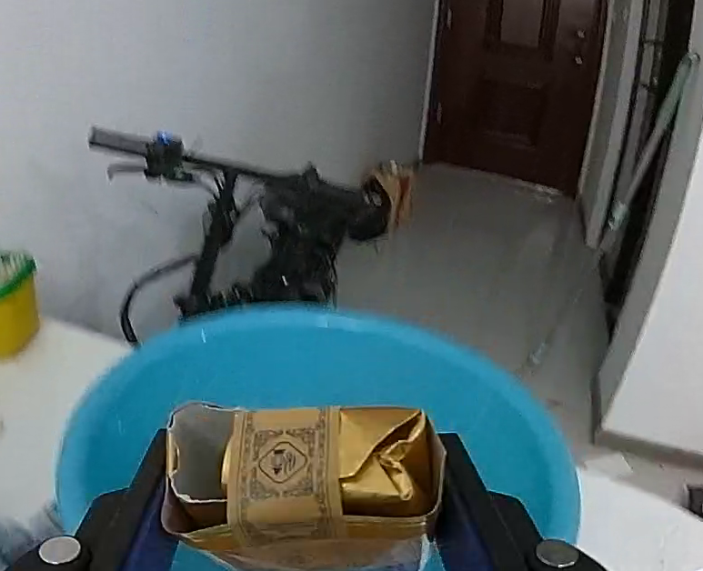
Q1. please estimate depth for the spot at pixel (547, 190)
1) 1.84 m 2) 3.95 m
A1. 2)

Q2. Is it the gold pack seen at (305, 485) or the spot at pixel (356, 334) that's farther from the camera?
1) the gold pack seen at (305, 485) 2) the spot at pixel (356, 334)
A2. 2)

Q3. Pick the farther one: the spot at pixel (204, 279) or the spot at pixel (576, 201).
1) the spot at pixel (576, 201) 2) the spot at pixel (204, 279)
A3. 1)

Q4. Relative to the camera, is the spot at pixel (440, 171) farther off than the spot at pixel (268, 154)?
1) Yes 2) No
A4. 1)

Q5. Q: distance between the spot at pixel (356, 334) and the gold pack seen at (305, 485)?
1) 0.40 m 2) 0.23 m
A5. 1)

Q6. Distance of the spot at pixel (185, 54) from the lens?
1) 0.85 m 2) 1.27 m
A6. 2)

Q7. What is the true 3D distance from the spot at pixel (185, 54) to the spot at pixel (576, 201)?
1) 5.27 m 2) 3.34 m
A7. 2)

